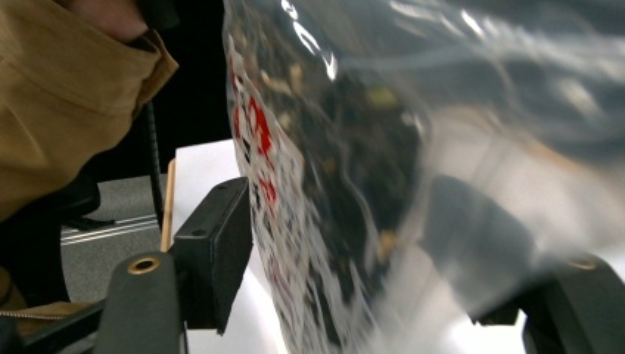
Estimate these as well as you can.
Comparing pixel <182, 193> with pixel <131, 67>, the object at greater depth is pixel <182, 193>.
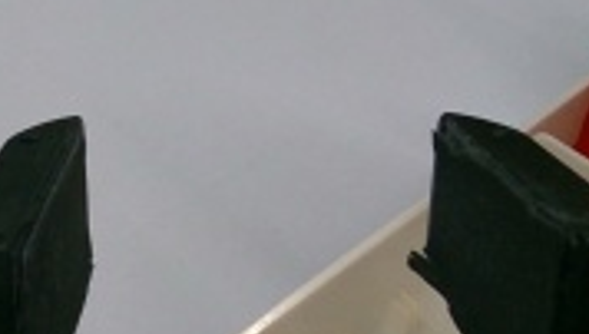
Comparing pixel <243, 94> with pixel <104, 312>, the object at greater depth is pixel <243, 94>.
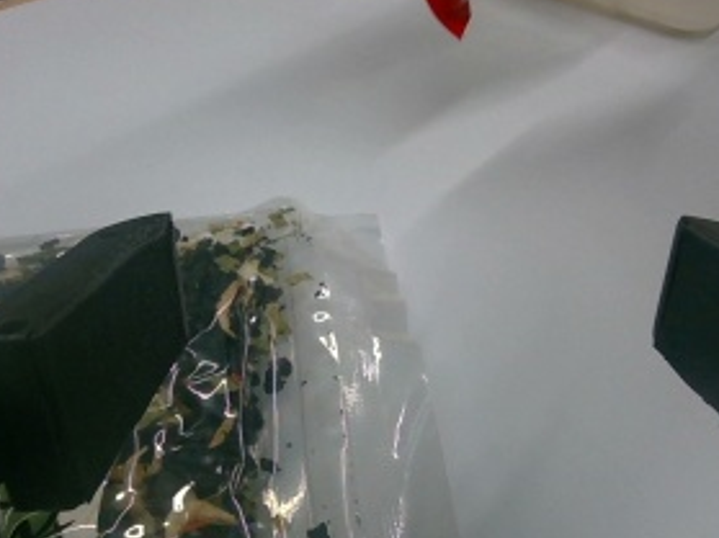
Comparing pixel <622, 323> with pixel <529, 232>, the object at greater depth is pixel <529, 232>.
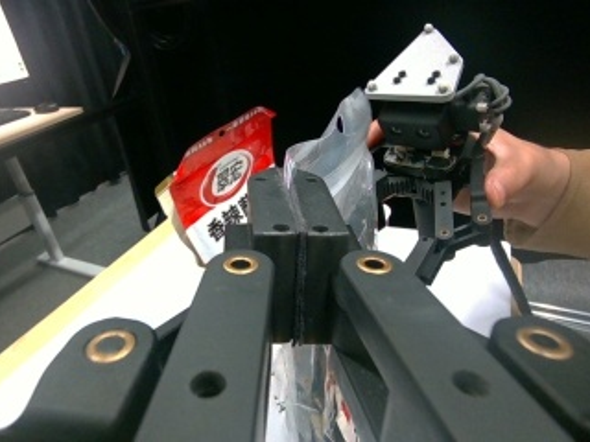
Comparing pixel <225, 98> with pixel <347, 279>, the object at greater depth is pixel <225, 98>.
